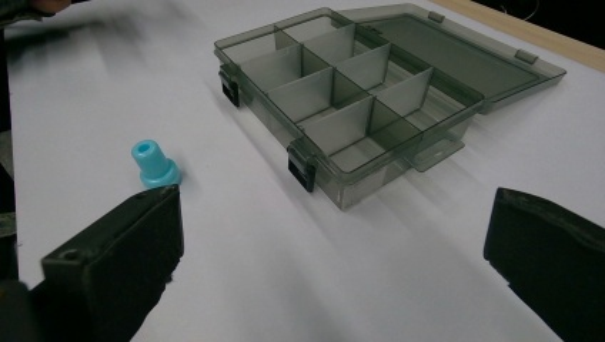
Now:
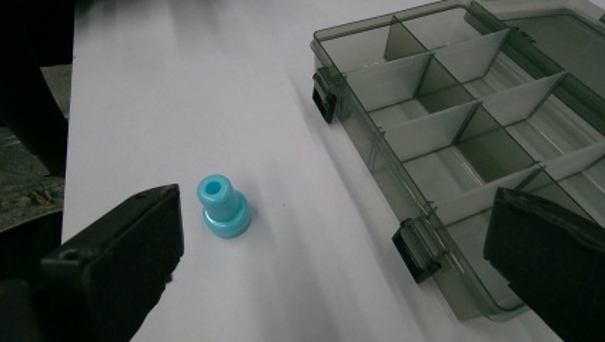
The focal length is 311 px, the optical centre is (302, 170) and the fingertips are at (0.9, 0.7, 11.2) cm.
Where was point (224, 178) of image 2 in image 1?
[152, 141]
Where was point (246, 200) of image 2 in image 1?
[175, 164]
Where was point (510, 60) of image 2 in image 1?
[362, 45]
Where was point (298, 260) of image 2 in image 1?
[222, 198]
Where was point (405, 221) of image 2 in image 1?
[288, 147]
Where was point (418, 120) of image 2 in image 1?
[292, 83]
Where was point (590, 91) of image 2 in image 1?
[407, 54]
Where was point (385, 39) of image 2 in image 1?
[274, 43]
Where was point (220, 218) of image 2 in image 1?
[153, 176]
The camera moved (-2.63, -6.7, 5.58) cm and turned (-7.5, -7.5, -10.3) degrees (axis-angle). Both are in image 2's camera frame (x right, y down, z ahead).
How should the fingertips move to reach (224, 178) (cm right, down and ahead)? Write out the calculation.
In image 1: (152, 141)
Lens distortion: small
With the camera's turn undone = (152, 141) rotated by (7.5, 7.5, 10.3) degrees = (207, 80)
Shift in y = 80 - 178 = -98 px
Pixels from centre = 80 - 170 = -90 px
Depth = (focal length * move down - pixels from centre * move ahead) / shift = (311 * (-6.7) - (-90) * 5.58) / (-98) = (-2083.7 - (-502.2)) / (-98) = -1581.5 / (-98) = 16.1 cm
Right of the camera = (x - centre x) * depth / focal length = (224 - 302) * 16.1 / 311 = -4.0 cm
Down from the camera = (y - centre y) * depth / focal length = (178 - 170) * 16.1 / 311 = 0.4 cm
From the fingertips = (right, down, depth) - fingertips = (-4.0, 0.4, 16.1) - (0.9, 0.7, 11.2) = (-4.9, -0.3, 4.9) cm
Would closing now pinch that exact spot? no
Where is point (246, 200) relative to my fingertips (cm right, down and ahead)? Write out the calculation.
In image 1: (175, 164)
Lens distortion: small
With the camera's turn undone = (175, 164) rotated by (7.5, 7.5, 10.3) degrees = (225, 106)
Shift in y = 106 - 200 = -94 px
Pixels from centre = 106 - 170 = -64 px
Depth = (focal length * move down - pixels from centre * move ahead) / shift = (311 * (-6.7) - (-64) * 5.58) / (-94) = (-2083.7 - (-357.12)) / (-94) = -1726.58 / (-94) = 18.4 cm
Right of the camera = (x - centre x) * depth / focal length = (246 - 302) * 18.4 / 311 = -3.3 cm
Down from the camera = (y - centre y) * depth / focal length = (200 - 170) * 18.4 / 311 = 1.8 cm
From the fingertips = (right, down, depth) - fingertips = (-3.3, 1.8, 18.4) - (0.9, 0.7, 11.2) = (-4.2, 1.1, 7.2) cm
Would closing now pinch that exact spot? no
